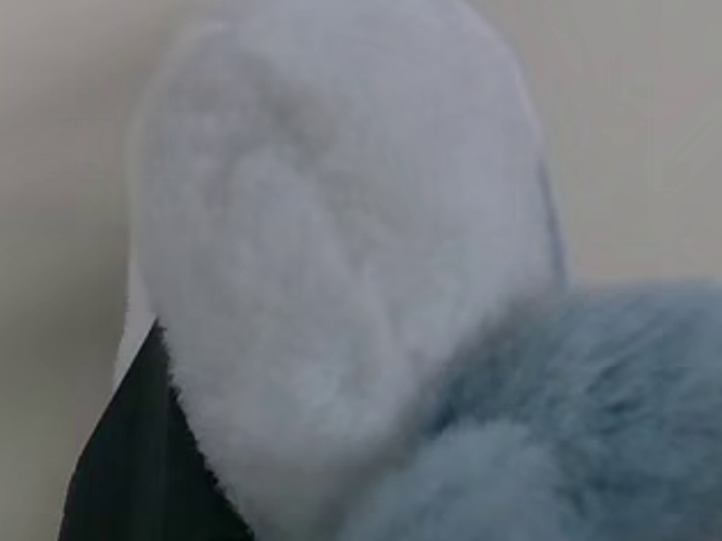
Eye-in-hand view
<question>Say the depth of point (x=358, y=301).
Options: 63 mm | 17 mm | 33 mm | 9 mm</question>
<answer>63 mm</answer>
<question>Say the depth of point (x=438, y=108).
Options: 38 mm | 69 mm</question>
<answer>69 mm</answer>
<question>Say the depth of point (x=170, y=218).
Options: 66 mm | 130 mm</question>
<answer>66 mm</answer>
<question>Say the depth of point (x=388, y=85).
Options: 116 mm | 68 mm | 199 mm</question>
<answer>68 mm</answer>
